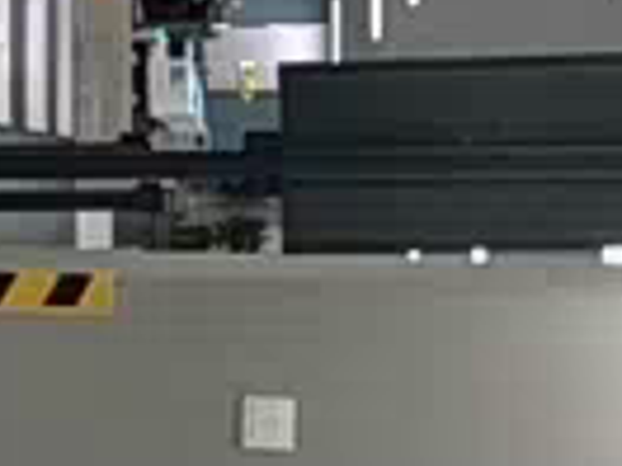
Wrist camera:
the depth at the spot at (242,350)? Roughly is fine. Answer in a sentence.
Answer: The spot at (242,350) lies at roughly 99 inches from the camera.
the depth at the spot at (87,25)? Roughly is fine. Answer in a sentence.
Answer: The spot at (87,25) lies at roughly 284 inches from the camera.
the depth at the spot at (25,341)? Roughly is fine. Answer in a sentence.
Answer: The spot at (25,341) lies at roughly 97 inches from the camera.
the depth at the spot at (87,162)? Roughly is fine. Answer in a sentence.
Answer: The spot at (87,162) lies at roughly 67 inches from the camera.
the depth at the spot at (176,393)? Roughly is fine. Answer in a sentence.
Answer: The spot at (176,393) lies at roughly 99 inches from the camera.
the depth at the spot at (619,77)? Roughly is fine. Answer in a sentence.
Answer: The spot at (619,77) lies at roughly 74 inches from the camera.
